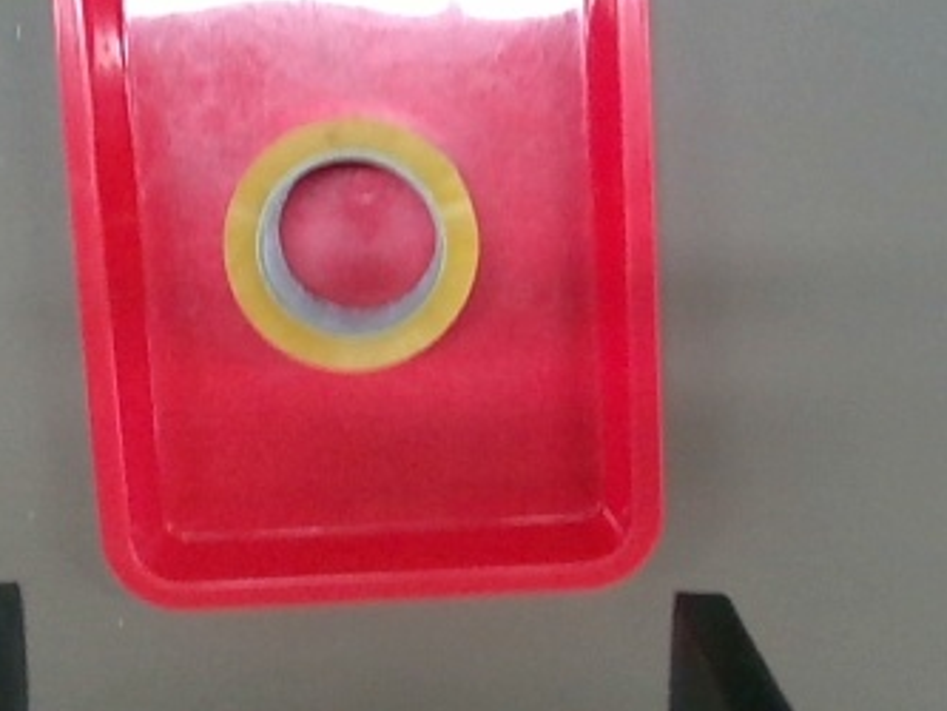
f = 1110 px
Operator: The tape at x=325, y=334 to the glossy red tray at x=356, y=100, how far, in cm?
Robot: 11.4 cm
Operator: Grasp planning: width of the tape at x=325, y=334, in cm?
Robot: 11.1 cm
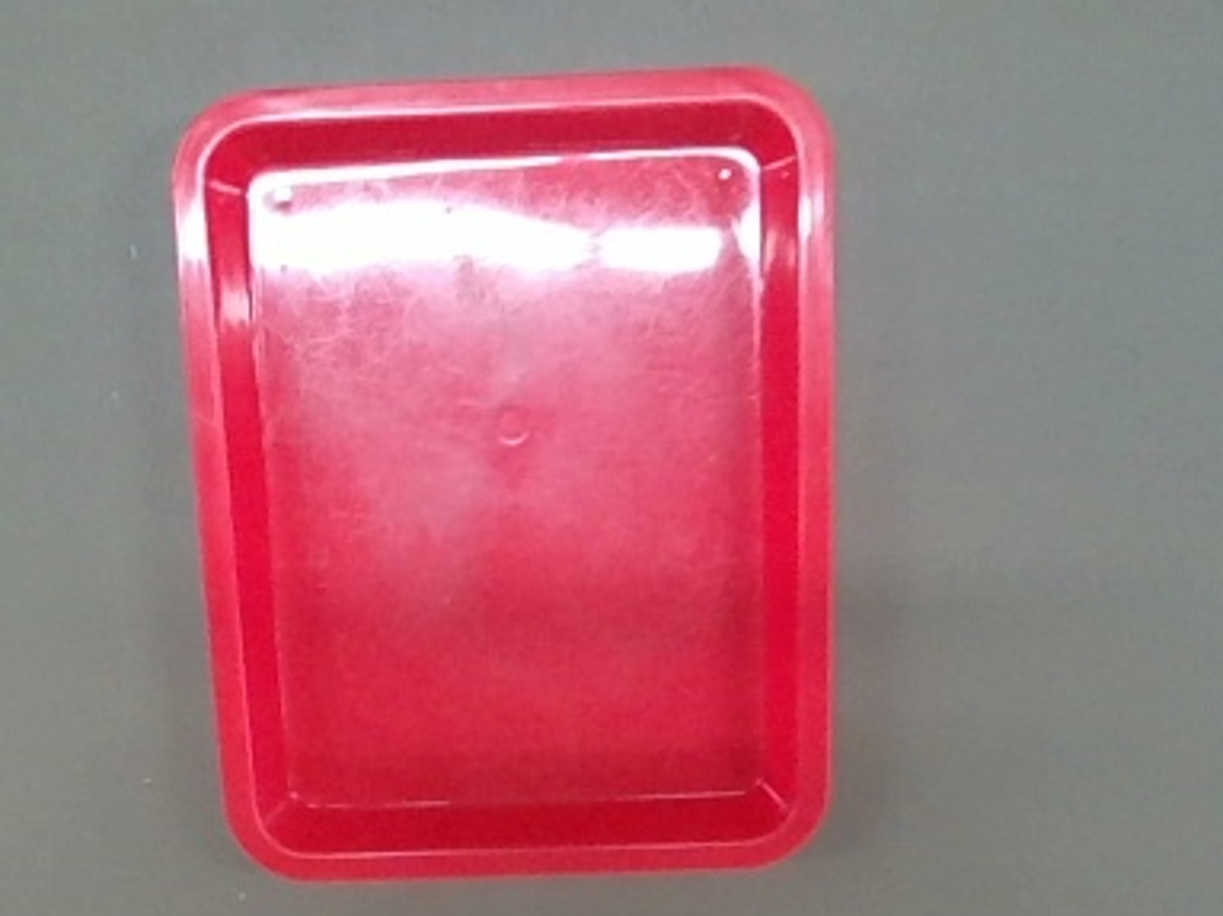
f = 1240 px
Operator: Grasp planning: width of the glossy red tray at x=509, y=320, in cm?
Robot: 26.2 cm
